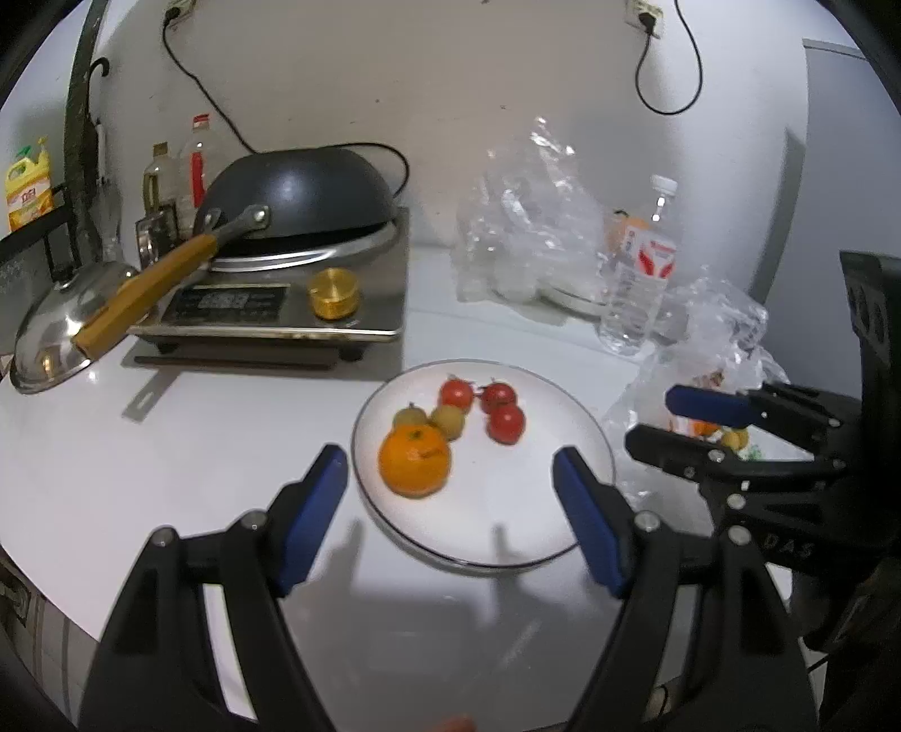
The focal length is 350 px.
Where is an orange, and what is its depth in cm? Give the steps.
Pixel: (414, 456)
Opposite edges: (378, 461), (450, 461)
Size in pixels = 450 - 378 = 72 px
Actual size ~ 4.2 cm
Depth = focal length * actual size / size in pixels = 350 * 4.2 / 72 = 20.4 cm
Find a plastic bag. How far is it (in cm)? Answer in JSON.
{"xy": [530, 224], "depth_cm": 36.8}
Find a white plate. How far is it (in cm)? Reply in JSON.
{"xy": [499, 514], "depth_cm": 20.2}
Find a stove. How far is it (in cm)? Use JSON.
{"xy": [242, 311], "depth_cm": 25.1}
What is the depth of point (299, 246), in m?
0.321
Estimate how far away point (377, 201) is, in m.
0.412
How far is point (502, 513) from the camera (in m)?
0.203
